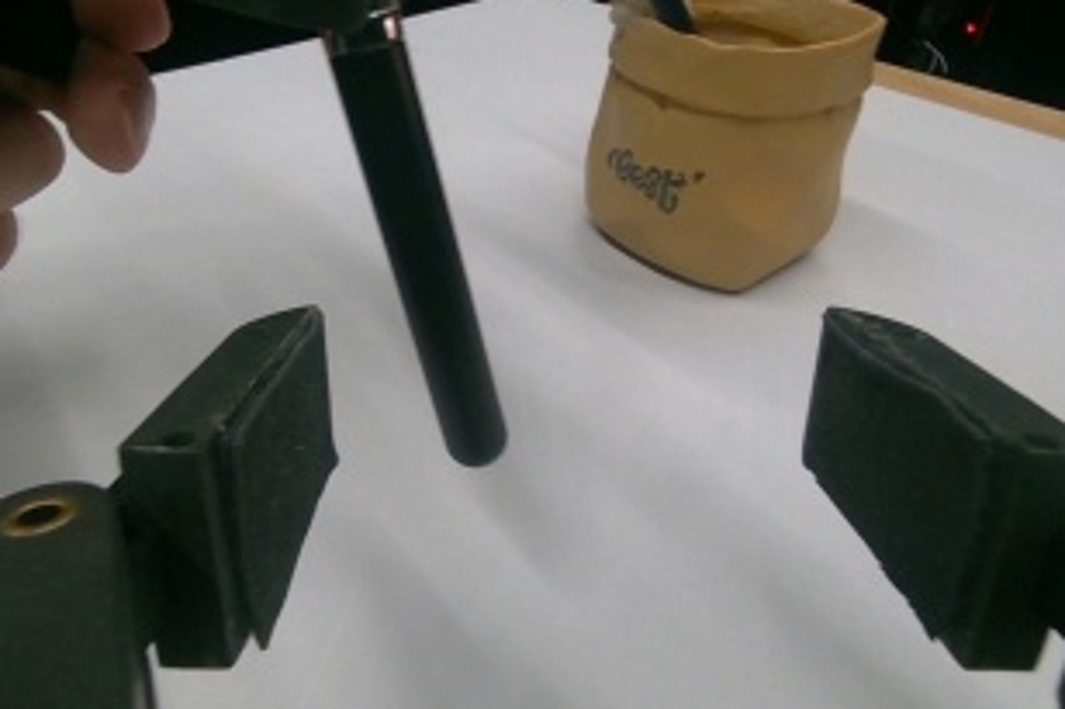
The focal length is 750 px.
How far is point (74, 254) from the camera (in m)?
0.261
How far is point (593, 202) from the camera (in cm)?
26.2
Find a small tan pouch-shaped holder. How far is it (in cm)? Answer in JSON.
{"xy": [734, 98], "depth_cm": 20.2}
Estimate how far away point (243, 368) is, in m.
0.081
